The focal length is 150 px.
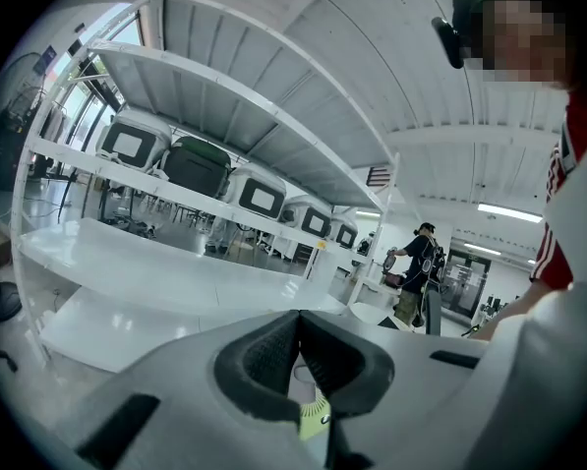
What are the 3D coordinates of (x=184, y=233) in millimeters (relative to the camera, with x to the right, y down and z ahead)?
(-2341, -34, 2771)

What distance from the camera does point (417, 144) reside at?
1.460 metres

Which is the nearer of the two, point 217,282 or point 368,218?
point 217,282

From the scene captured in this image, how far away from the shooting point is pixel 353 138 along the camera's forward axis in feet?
3.166

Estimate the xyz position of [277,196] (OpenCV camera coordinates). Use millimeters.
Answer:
(-85, -210, 780)

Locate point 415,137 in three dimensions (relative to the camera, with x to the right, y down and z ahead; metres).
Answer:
(1.661, -1.351, 1.447)

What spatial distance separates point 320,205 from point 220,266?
2.506ft

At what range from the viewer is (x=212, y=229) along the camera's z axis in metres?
2.338

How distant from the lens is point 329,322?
8.6 cm

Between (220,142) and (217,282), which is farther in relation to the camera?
(220,142)

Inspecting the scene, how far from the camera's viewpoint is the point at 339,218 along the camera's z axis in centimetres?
102.3

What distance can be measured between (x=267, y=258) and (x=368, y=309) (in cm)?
290.6

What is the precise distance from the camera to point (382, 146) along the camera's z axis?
90.0 centimetres

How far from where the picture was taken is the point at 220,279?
2.447 ft

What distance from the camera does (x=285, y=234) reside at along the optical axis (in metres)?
0.607

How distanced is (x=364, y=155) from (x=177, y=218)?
4.477 meters

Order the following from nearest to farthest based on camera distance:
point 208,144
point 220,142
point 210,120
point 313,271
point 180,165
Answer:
point 180,165, point 208,144, point 210,120, point 220,142, point 313,271

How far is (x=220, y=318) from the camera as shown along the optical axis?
1.665 feet

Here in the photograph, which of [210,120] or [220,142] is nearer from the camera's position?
[210,120]

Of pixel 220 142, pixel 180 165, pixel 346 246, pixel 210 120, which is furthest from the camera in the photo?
pixel 346 246

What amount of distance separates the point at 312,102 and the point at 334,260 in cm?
140.7

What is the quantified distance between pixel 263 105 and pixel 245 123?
9.37 inches

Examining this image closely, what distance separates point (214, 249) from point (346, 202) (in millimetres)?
2240
